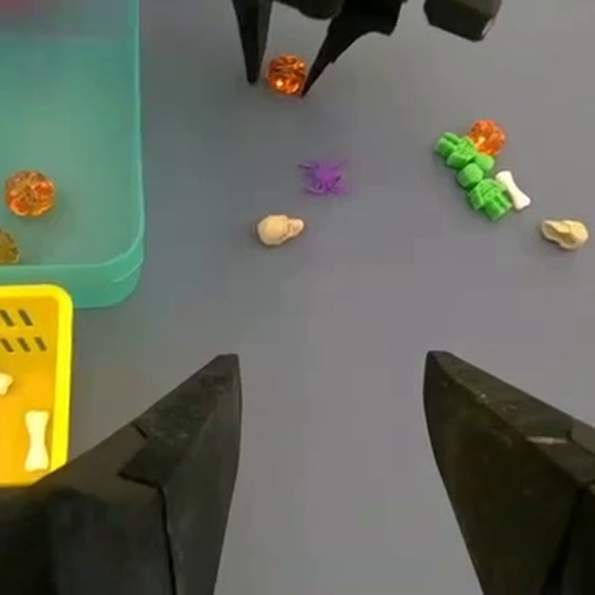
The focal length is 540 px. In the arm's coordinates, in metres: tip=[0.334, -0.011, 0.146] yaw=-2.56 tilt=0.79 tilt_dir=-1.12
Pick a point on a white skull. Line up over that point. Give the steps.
White skull: at (278, 228)
Going straight down, the gripper lands at: (256, 471)
Offset right in the image ≈ 0.008 m
Offset up in the image ≈ 0.117 m
Image right, in the arm's axes = (cos(yaw), sin(yaw)) = (cos(-2.56), sin(-2.56)) = (-0.836, -0.549)
Image up, in the arm's axes = (-sin(yaw), cos(yaw)) = (0.549, -0.836)
Move = offset right · image right + offset up · image up = 0.008 · (-0.836, -0.549) + 0.117 · (0.549, -0.836) = (0.058, -0.102) m
New position = tip + move = (0.334, -0.011) + (0.058, -0.102) = (0.392, -0.113) m
Distance to move = √(0.058² + (-0.102)²) = 0.117 m
Lined up to begin with (within 0.02 m)? 0.117 ≥ 0.02, so no
